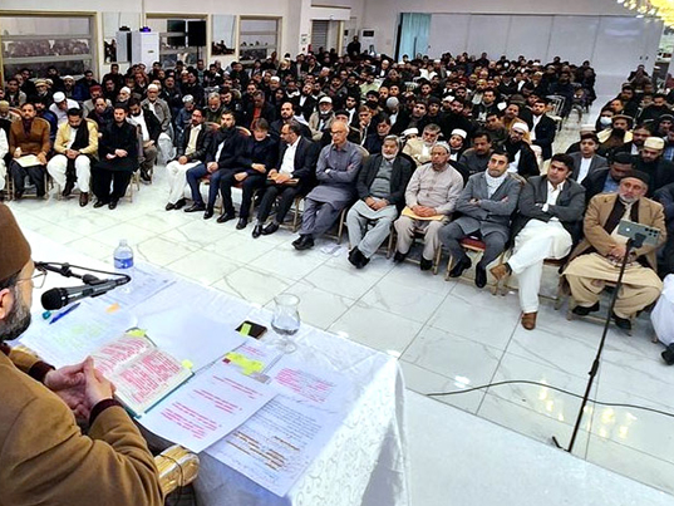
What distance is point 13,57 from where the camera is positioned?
900 cm

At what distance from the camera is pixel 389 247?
547cm

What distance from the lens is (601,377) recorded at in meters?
3.85

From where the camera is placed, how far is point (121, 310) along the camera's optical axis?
2.06 metres

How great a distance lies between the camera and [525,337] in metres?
4.27

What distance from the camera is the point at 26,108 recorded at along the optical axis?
6164 millimetres

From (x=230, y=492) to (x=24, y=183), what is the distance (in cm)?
601

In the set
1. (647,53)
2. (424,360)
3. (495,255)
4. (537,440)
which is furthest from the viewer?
(647,53)

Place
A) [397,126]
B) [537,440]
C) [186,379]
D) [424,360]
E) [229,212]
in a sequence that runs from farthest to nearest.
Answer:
[397,126] > [229,212] > [424,360] > [537,440] > [186,379]

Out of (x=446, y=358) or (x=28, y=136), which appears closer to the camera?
(x=446, y=358)

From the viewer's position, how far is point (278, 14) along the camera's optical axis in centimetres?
1514

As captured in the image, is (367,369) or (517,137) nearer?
(367,369)

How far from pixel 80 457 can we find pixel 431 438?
6.83 feet

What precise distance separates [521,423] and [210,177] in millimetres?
4157

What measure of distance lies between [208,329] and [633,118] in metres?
10.8

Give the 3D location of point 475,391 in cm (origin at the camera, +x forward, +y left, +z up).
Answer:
(354, -81, -82)

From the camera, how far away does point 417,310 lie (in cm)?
454

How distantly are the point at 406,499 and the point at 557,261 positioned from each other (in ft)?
10.7

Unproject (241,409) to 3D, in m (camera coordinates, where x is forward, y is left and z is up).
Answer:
(1.60, 0.27, -0.44)

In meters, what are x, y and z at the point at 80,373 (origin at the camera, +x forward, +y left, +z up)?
(1.47, 0.68, -0.32)

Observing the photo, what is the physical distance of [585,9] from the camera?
1718cm

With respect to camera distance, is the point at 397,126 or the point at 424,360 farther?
the point at 397,126

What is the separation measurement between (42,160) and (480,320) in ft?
16.1
